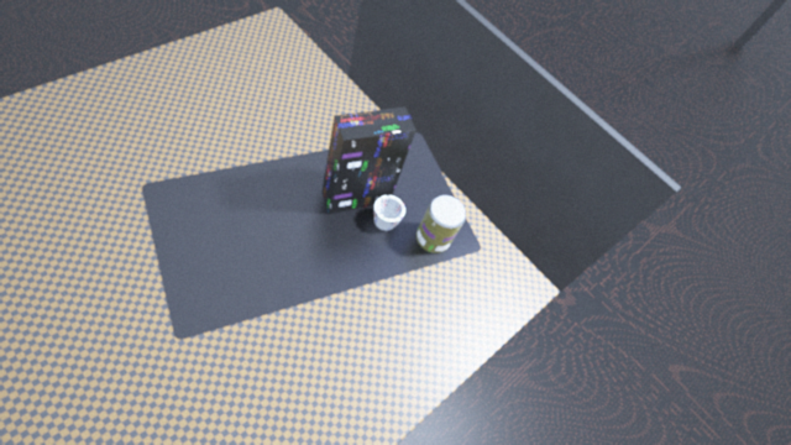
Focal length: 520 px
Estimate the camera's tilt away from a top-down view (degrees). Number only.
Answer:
34
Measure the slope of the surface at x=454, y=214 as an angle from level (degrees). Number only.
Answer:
0
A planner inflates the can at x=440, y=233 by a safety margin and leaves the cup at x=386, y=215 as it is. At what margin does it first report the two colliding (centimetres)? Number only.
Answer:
3.9
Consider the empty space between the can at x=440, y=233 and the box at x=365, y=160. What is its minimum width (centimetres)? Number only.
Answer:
8.4
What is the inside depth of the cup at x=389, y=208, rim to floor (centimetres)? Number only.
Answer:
4.7
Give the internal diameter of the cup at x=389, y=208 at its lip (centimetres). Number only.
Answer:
5.3
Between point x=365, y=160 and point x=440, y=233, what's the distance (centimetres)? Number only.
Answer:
20.3
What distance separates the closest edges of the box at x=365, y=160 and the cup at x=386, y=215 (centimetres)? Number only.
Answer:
1.2
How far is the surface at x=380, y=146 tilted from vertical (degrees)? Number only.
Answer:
0
